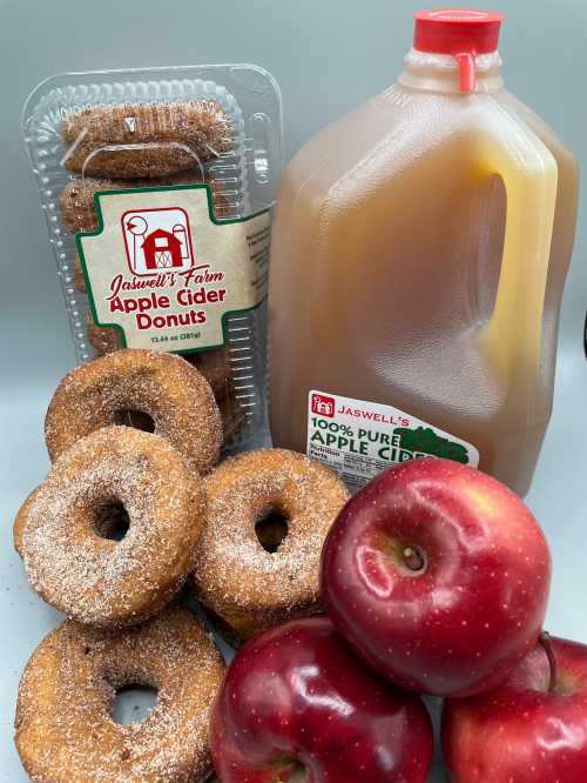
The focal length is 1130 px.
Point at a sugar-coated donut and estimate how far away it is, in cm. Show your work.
Pixel: (82, 528)
Edges: (66, 613), (162, 439)
Apparent size = √((162 − 66)² + (613 − 439)²) = 199 px
Actual size ≈ 9.2 cm
Depth = focal length × actual size / apparent size = 1130 × 9.2 / 199 = 52.2 cm
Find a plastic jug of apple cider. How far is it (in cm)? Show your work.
Pixel: (424, 270)
Edges: (364, 482), (466, 13)
Apparent size = √((466 − 364)² + (482 − 13)²) = 480 px
Actual size ≈ 23.0 cm
Depth = focal length × actual size / apparent size = 1130 × 23.0 / 480 = 54.1 cm
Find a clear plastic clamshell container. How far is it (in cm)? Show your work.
Pixel: (153, 192)
Edges: (121, 72), (234, 449)
Apparent size = √((234 − 121)² + (449 − 72)²) = 394 px
Actual size ≈ 20.8 cm
Depth = focal length × actual size / apparent size = 1130 × 20.8 / 394 = 59.7 cm
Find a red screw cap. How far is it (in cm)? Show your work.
Pixel: (458, 37)
Edges: (416, 27), (497, 46)
Apparent size = √((497 − 416)² + (46 − 27)²) = 83 px
Actual size ≈ 3.7 cm
Depth = focal length × actual size / apparent size = 1130 × 3.7 / 83 = 50.4 cm
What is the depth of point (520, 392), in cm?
55.3
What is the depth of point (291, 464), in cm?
57.0
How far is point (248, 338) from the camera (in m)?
0.646
